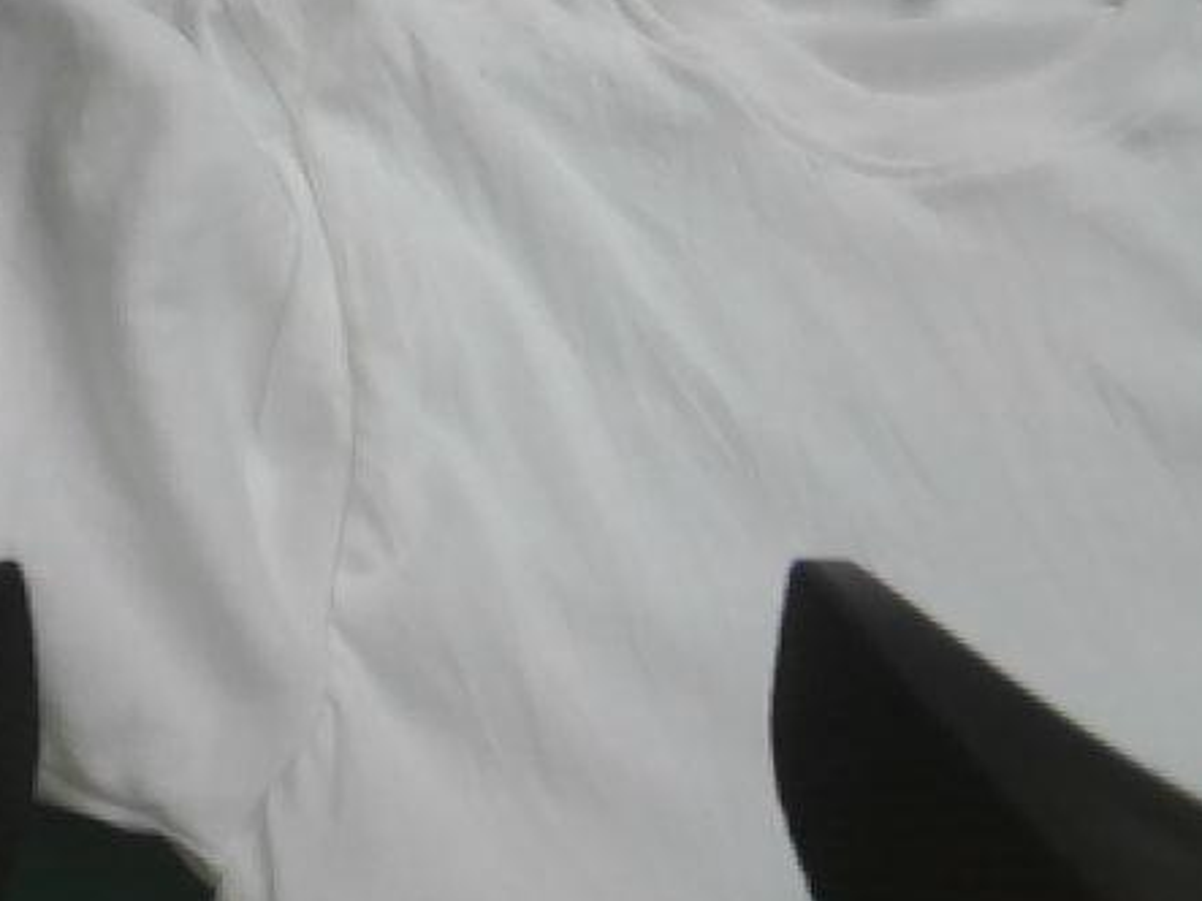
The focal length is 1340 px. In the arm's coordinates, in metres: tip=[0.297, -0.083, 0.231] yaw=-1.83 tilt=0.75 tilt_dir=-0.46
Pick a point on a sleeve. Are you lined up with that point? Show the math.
Sleeve: pixel (123, 381)
Spot straight below the gripper: (282, 748)
Error right in the picture ≈ -0.032 m
Error up in the picture ≈ 0.070 m
Picture right, in the arm's axes = (cos(yaw), sin(yaw)) = (cos(-1.83), sin(-1.83)) = (-0.256, -0.967)
Picture up, in the arm's axes = (-sin(yaw), cos(yaw)) = (0.967, -0.256)
Move = error right · picture right + error up · picture up = -0.032 · (-0.256, -0.967) + 0.070 · (0.967, -0.256) = (0.076, 0.013) m
Target = tip + move = (0.297, -0.083) + (0.076, 0.013) = (0.373, -0.070) m
Distance to move = √(0.076² + 0.013²) = 0.077 m
Lined up (within 0.02 m)? 0.077 ≥ 0.02, so no
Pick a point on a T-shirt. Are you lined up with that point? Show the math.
T-shirt: pixel (587, 232)
Spot straight below the gripper: (282, 748)
Error right in the picture ≈ 0.071 m
Error up in the picture ≈ 0.113 m
Picture right, in the arm's axes = (cos(yaw), sin(yaw)) = (cos(-1.83), sin(-1.83)) = (-0.256, -0.967)
Picture up, in the arm's axes = (-sin(yaw), cos(yaw)) = (0.967, -0.256)
Move = error right · picture right + error up · picture up = 0.071 · (-0.256, -0.967) + 0.113 · (0.967, -0.256) = (0.091, -0.098) m
Target = tip + move = (0.297, -0.083) + (0.091, -0.098) = (0.388, -0.181) m
Distance to move = √(0.091² + (-0.098)²) = 0.134 m
Lined up (within 0.02 m)? 0.134 ≥ 0.02, so no
